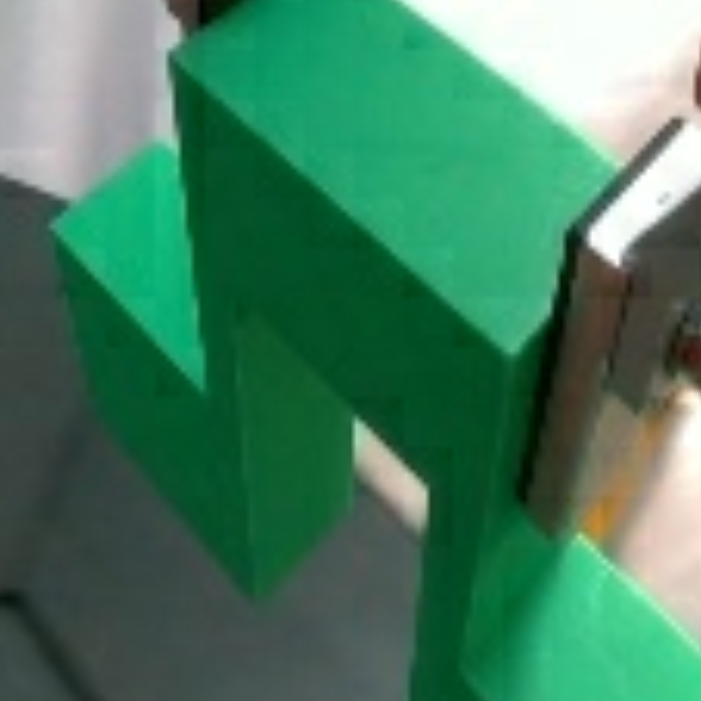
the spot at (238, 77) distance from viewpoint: 0.13 metres
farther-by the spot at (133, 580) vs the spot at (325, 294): 0.47 metres
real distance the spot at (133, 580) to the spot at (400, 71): 0.50 metres
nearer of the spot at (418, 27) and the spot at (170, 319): The spot at (418, 27)
